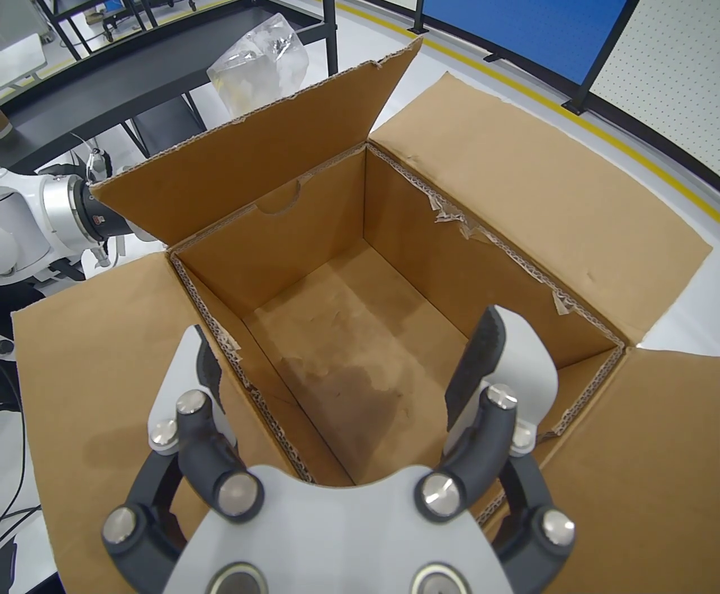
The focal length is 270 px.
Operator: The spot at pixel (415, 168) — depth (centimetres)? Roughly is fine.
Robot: 26 centimetres
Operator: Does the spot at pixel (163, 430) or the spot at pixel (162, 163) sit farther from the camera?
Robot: The spot at pixel (162, 163)
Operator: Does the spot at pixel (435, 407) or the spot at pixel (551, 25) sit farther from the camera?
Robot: The spot at pixel (551, 25)
